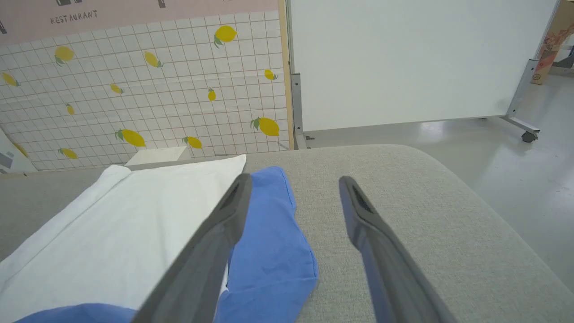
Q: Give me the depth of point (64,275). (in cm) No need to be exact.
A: 24 centimeters from the camera.
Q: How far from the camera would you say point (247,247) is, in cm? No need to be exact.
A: The camera is 24 centimeters from point (247,247).
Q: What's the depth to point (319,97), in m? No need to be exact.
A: 1.04 meters or so.
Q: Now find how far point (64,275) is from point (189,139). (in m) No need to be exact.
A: 0.77 meters or so.
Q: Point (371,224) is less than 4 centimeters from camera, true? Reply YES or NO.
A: NO
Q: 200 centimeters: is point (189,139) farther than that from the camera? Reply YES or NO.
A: NO
